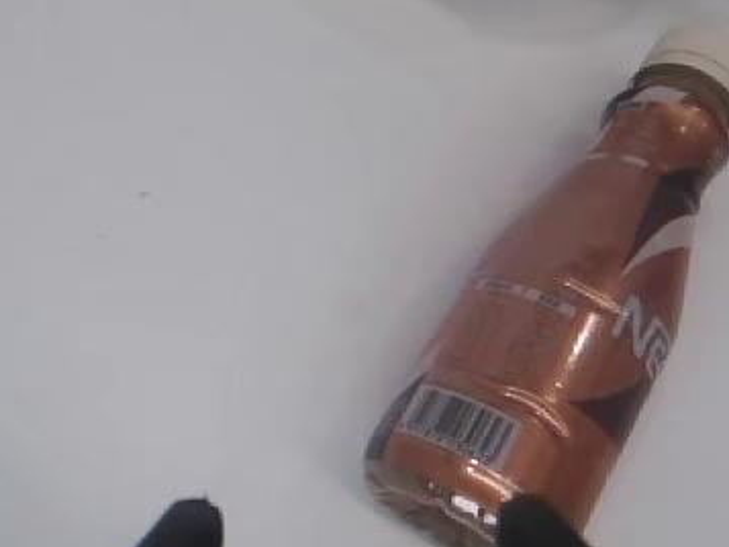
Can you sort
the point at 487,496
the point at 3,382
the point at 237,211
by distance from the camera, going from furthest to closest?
the point at 237,211, the point at 3,382, the point at 487,496

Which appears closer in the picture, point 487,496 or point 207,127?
point 487,496

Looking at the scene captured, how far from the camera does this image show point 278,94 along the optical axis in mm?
324

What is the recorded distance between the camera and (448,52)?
33.6cm

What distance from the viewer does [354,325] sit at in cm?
29.9

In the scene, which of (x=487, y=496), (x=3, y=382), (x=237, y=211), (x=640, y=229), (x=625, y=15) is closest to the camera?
(x=487, y=496)

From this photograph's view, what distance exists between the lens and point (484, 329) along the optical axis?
9.80 inches

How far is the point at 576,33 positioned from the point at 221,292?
14.9cm

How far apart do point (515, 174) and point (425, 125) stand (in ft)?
0.108

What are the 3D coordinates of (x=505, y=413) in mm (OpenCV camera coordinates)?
(33, 33, 236)

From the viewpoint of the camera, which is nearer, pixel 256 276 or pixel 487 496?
pixel 487 496

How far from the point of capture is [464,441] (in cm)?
23.4

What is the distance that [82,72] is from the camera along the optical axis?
321 millimetres

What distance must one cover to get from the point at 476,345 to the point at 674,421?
0.084 m

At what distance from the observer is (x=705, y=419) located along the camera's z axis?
29.7 cm

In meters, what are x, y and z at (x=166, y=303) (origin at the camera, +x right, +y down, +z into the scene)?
(-0.059, 0.009, 0.297)

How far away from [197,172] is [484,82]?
9.9cm

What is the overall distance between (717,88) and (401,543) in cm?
15.6

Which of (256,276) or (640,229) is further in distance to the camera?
(256,276)

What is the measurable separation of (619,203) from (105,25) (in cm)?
17.5

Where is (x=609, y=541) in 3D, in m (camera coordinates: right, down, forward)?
(0.069, 0.075, 0.282)

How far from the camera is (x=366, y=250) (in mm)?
308

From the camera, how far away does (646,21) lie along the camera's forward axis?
346 millimetres
